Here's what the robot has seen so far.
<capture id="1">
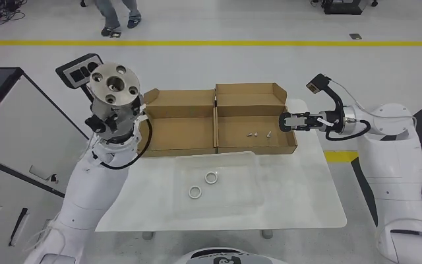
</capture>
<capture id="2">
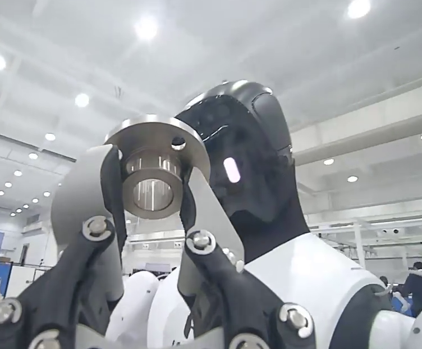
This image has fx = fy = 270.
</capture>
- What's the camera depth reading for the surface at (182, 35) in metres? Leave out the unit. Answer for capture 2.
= 3.28
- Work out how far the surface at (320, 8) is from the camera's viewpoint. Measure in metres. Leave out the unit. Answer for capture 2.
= 3.12
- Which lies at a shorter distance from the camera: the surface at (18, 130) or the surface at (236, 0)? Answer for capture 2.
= surface at (236, 0)
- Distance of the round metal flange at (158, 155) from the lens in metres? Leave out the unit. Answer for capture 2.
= 0.12
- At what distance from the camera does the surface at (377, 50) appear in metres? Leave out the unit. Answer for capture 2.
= 3.57
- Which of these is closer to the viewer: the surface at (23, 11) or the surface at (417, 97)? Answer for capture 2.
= surface at (23, 11)
